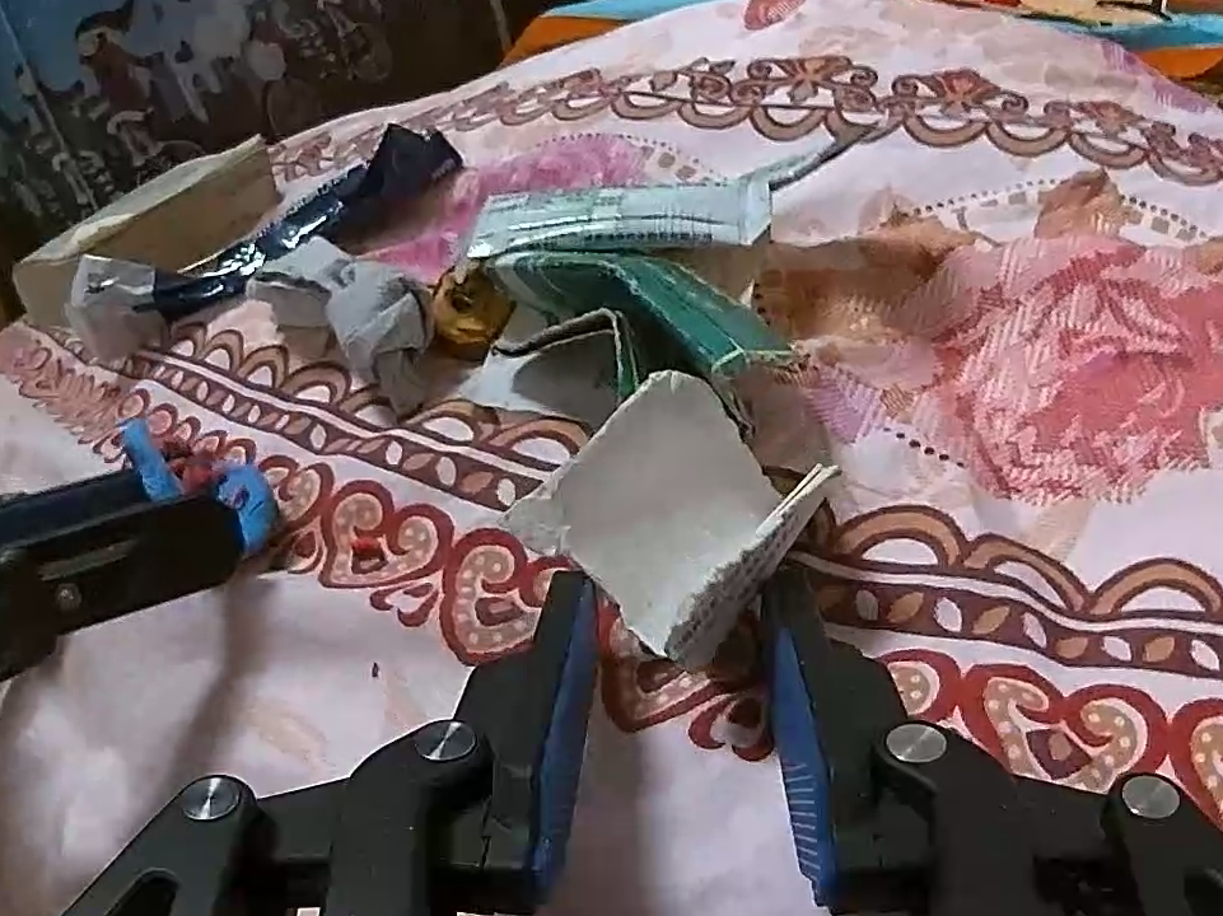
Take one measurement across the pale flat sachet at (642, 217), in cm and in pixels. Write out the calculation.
Physical size: about 7.1 cm
Opposite edges: (466, 235), (770, 205)
Size in pixels = sqrt((770 - 466)^2 + (235 - 205)^2) = 305 px
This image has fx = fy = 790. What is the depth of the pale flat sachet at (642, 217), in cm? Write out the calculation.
Depth = focal length * physical size / size in pixels = 790 * 7.1 / 305 = 18.4 cm
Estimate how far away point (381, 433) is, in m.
0.171
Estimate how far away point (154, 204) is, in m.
0.290
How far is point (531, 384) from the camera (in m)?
0.170
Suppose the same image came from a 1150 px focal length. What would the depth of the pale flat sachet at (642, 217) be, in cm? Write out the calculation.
Depth = focal length * physical size / size in pixels = 1150 * 7.1 / 305 = 26.8 cm
